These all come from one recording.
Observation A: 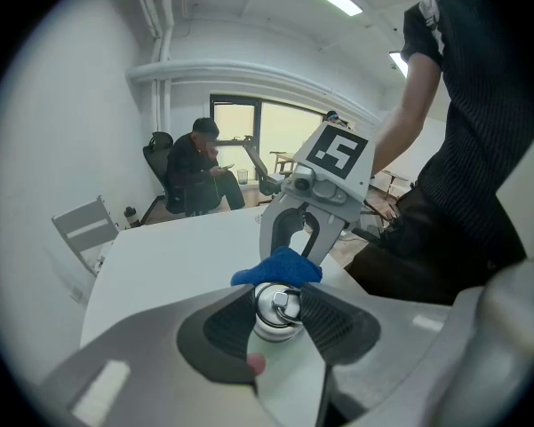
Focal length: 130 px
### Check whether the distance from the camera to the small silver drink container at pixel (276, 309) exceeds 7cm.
yes

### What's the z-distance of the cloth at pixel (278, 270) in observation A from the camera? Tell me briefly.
11.2cm.

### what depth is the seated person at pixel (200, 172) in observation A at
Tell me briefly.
That's 100.4cm.

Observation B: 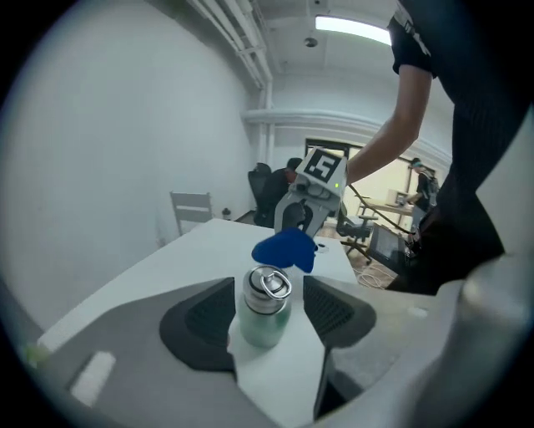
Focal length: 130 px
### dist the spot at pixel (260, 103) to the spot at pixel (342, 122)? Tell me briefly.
It's about 138.5cm.

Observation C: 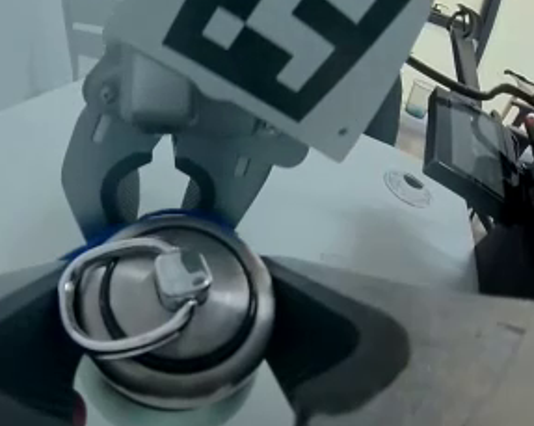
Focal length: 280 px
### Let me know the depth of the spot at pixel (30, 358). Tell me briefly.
Roughly 6.5cm from the viewpoint.

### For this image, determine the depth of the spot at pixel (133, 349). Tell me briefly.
7.7cm.

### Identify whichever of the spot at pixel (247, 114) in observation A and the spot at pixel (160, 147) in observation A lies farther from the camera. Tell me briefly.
It's the spot at pixel (247, 114) in observation A.

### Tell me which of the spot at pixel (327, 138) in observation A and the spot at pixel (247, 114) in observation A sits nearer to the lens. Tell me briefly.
That's the spot at pixel (327, 138) in observation A.

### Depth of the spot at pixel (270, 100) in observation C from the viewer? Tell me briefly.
Roughly 8.3cm from the viewpoint.

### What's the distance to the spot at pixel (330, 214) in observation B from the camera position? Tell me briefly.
Its depth is about 21.3cm.

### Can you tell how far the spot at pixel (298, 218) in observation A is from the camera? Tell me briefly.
Estimated at 17.1cm.

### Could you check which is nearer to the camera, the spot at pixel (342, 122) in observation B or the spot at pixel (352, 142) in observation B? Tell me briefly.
The spot at pixel (342, 122) in observation B, it seems.

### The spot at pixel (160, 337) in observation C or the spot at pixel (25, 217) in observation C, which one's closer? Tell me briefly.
The spot at pixel (160, 337) in observation C, it seems.

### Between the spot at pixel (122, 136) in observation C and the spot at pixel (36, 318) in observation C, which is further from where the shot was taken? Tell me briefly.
The farther one is the spot at pixel (122, 136) in observation C.

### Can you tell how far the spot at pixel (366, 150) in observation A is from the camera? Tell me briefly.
It's about 10.6cm away.

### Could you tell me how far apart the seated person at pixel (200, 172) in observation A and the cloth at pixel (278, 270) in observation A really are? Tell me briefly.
About 111.5cm.

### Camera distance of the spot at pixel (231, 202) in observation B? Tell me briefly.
That's 194.4cm.

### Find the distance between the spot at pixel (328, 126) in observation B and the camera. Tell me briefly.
182.2cm or so.

